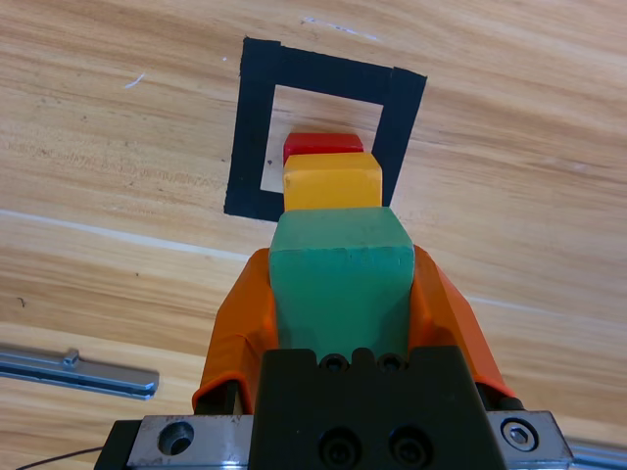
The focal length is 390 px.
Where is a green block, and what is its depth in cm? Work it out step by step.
Pixel: (340, 261)
Edges: (271, 283), (410, 283)
Span in pixels = 410 - 271 = 139 px
Physical span ≈ 4.0 cm
Depth = focal length × physical span / span in pixels = 390 × 4.0 / 139 = 11.2 cm
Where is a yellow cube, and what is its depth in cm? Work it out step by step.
Pixel: (320, 180)
Edges: (283, 182), (381, 179)
Span in pixels = √((381 - 283)² + (182 - 179)²) = 98 px
Physical span ≈ 3.9 cm
Depth = focal length × physical span / span in pixels = 390 × 3.9 / 98 = 15.5 cm
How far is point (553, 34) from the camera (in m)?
0.203
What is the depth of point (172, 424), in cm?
7.4
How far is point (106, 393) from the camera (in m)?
0.289
